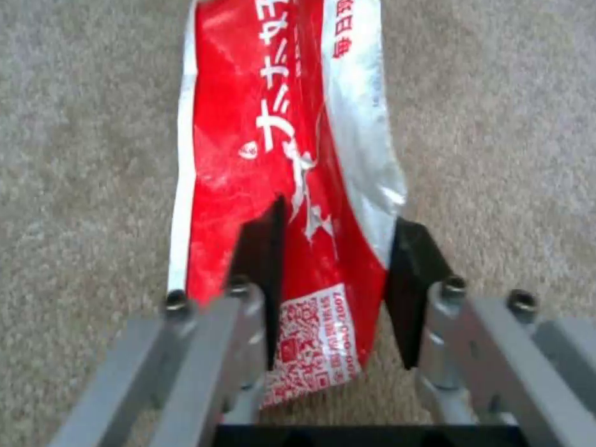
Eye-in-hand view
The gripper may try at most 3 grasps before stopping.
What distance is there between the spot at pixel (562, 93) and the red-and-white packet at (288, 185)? 25.5 cm
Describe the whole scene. A shiny red packet with white lettering and silvery white edges lies on a grey-brown surface. A gripper with dark fingertips and grey metal linkages reaches in from the bottom of the photo, with a finger on each side of the packet's lower part.
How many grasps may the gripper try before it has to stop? At most 3 grasps.
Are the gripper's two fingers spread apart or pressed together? The two fingers are spread apart, with a gap between them.
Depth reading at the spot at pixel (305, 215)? 12.8 cm
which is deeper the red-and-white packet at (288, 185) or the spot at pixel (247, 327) The red-and-white packet at (288, 185)
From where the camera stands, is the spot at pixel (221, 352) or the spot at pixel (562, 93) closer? The spot at pixel (221, 352)
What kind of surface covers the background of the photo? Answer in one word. Carpet
